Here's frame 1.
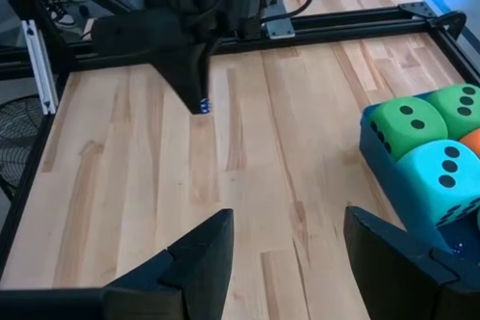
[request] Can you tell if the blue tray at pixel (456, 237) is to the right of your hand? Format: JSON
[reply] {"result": true}
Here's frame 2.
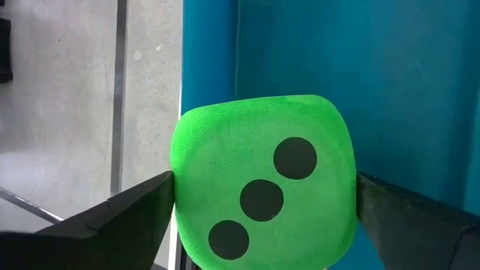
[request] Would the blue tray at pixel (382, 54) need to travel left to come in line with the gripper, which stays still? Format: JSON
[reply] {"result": true}
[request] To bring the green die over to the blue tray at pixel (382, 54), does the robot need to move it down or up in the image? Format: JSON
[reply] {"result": "up"}
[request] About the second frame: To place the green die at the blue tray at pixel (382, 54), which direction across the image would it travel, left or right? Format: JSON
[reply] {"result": "right"}
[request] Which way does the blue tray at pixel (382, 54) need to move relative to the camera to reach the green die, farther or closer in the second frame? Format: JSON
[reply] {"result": "closer"}
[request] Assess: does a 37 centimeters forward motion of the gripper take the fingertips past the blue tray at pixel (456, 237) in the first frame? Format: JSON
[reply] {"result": true}
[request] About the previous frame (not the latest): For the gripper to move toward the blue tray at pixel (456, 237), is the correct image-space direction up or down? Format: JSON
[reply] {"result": "down"}
